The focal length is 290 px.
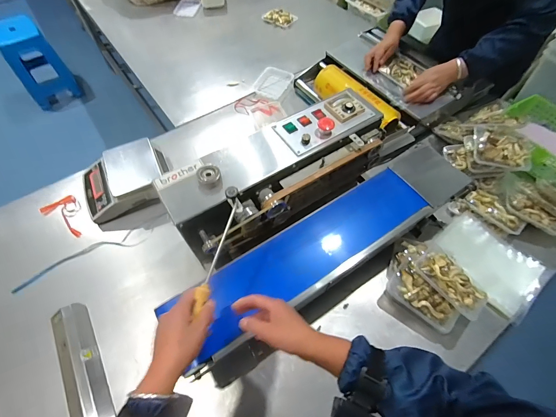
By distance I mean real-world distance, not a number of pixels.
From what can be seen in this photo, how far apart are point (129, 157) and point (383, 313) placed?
0.842m

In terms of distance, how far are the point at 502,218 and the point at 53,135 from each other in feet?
9.534

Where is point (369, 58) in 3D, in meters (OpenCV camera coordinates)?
(0.338, -0.551, 1.059)

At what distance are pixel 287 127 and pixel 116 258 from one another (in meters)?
0.594

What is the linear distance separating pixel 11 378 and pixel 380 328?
845 millimetres

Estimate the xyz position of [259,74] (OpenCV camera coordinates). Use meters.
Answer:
(-0.079, -0.567, 1.214)

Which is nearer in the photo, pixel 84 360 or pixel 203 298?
pixel 203 298

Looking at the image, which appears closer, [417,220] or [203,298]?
[203,298]

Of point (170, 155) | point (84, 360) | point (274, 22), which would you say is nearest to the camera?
point (84, 360)

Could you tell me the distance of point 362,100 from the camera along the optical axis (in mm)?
727

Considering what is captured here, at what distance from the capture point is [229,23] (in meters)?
1.529

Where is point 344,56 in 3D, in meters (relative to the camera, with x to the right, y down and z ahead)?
(0.256, -0.588, 1.112)

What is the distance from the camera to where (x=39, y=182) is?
2.111m

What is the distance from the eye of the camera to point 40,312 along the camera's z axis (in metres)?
0.721

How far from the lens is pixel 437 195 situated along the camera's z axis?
0.752 meters

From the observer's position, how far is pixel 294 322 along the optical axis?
44.0cm

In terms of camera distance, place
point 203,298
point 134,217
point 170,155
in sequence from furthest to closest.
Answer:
point 170,155 → point 134,217 → point 203,298

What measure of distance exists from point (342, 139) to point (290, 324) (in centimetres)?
43.3

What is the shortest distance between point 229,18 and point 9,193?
2.003 m

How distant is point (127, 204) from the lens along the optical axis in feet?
2.769

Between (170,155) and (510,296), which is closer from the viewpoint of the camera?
(510,296)

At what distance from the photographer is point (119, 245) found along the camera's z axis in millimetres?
827

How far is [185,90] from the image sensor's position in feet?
3.877
